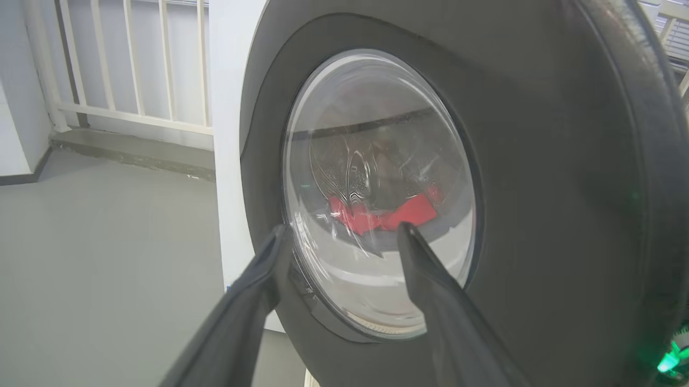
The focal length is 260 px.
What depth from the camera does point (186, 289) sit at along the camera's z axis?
68.7 centimetres

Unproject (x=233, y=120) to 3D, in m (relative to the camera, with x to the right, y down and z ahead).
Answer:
(-0.172, -0.104, 0.406)

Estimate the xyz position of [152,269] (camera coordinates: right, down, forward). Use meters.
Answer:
(-0.546, 0.236, 0.732)

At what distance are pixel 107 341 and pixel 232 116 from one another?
0.574 m

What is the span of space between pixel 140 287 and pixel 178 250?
0.156 meters

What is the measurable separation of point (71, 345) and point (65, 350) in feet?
0.041

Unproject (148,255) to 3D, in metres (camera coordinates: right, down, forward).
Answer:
(-0.590, 0.208, 0.778)

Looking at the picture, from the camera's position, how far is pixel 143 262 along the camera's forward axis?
0.749 metres

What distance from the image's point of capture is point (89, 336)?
0.541 meters

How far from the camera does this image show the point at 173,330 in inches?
22.91

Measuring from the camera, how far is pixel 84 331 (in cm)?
54.7

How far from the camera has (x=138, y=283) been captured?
26.83 inches

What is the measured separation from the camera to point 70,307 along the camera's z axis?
0.592 meters

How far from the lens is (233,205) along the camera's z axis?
0.479 metres

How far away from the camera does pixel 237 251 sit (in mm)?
525
